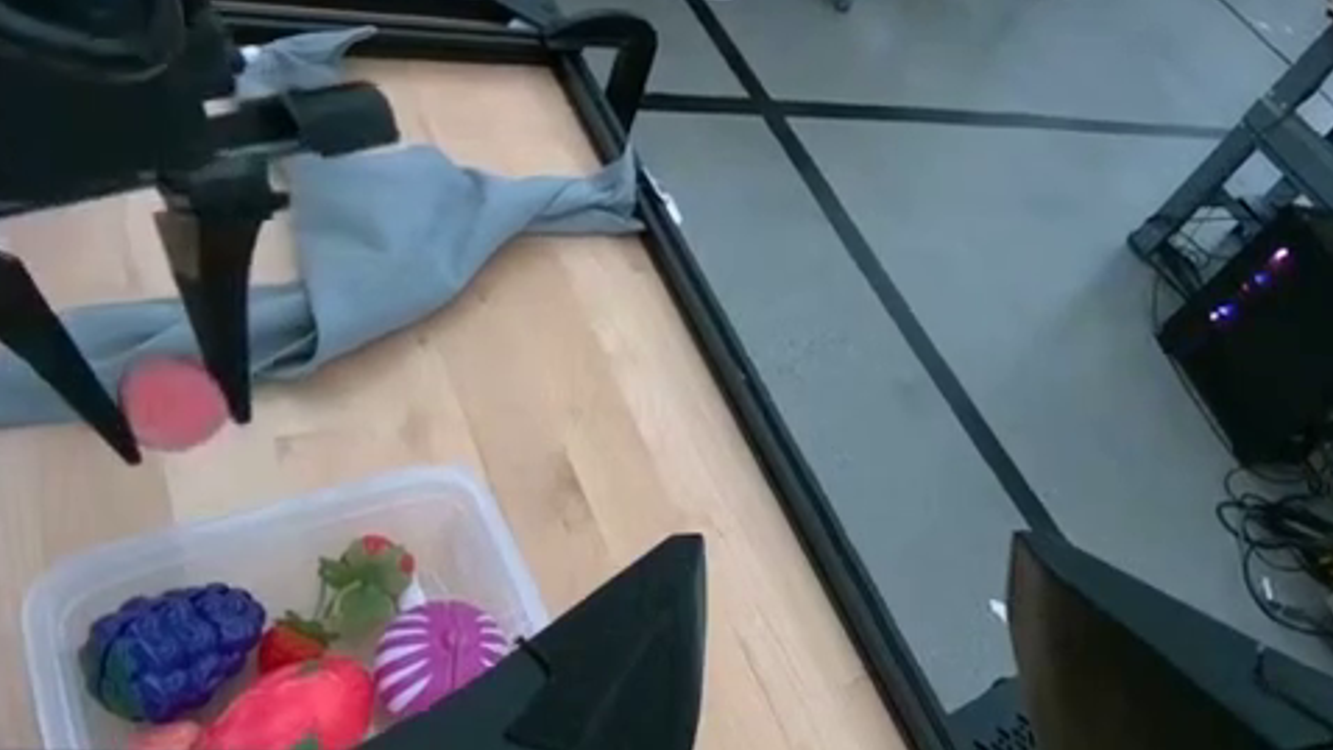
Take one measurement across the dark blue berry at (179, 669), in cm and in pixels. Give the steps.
True size ≈ 4.7 cm
Edges: (165, 593), (188, 716)
Size in the image = √((188 - 165)² + (716 - 593)²) = 125 px
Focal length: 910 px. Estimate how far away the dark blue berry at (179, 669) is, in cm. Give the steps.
Depth = focal length × true size / size in the image = 910 × 4.7 / 125 = 34.2 cm
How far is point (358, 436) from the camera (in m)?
0.463
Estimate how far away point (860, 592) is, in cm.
50.7
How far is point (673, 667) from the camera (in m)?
0.084
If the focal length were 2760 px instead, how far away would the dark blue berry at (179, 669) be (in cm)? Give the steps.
Depth = focal length × true size / size in the image = 2760 × 4.7 / 125 = 103.8 cm
